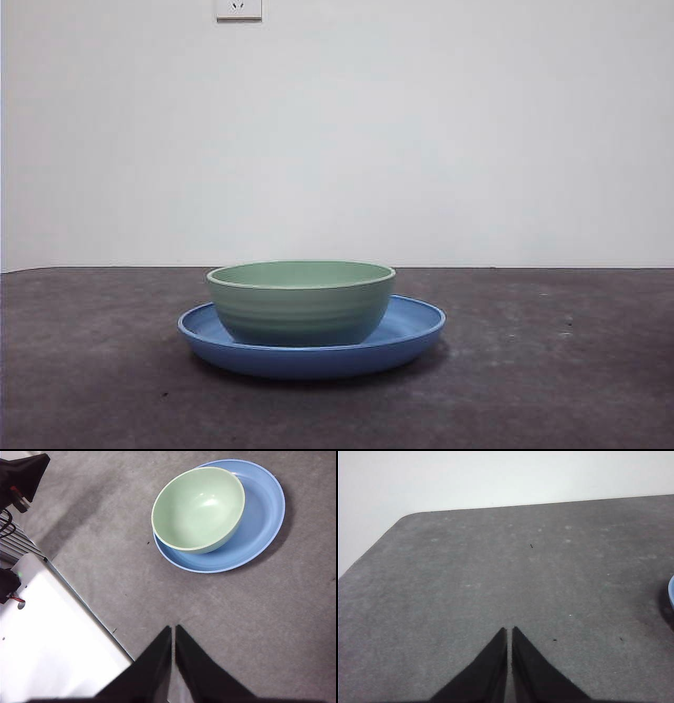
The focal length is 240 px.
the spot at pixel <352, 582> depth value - 40.1 centimetres
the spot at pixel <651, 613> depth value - 29.8 centimetres
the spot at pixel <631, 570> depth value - 38.1 centimetres
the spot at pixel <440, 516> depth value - 66.2 centimetres
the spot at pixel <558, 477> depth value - 66.2 centimetres
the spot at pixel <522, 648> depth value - 9.7 centimetres
